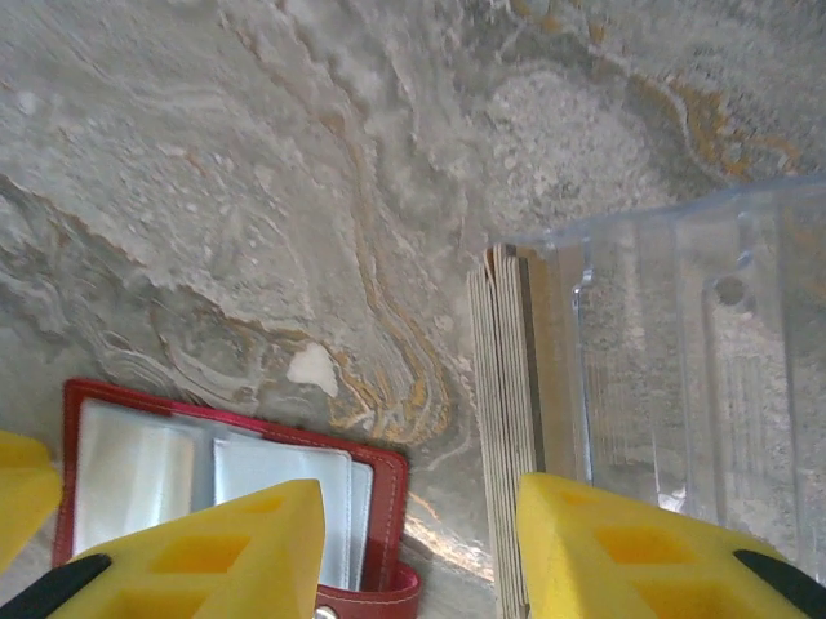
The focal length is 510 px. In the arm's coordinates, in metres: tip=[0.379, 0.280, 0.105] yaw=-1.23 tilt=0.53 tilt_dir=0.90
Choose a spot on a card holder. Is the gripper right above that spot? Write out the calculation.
Card holder: at (391, 586)
Where the gripper would land: (488, 414)
Gap right in the picture: about -0.037 m
Gap up in the picture: about -0.064 m
Picture right, in the arm's axes = (cos(yaw), sin(yaw)) = (cos(-1.23), sin(-1.23)) = (0.334, -0.942)
Picture up, in the arm's axes = (-sin(yaw), cos(yaw)) = (0.942, 0.334)
Move = gap right * picture right + gap up * picture up = -0.037 * (0.334, -0.942) + (-0.064) * (0.942, 0.334) = (-0.073, 0.013) m
Goal = tip + move = (0.379, 0.280) + (-0.073, 0.013) = (0.306, 0.293) m
Distance to move = sqrt((-0.073)^2 + 0.013^2) = 0.074 m
Lined up (within 0.02 m)? 0.074 >= 0.02, so no
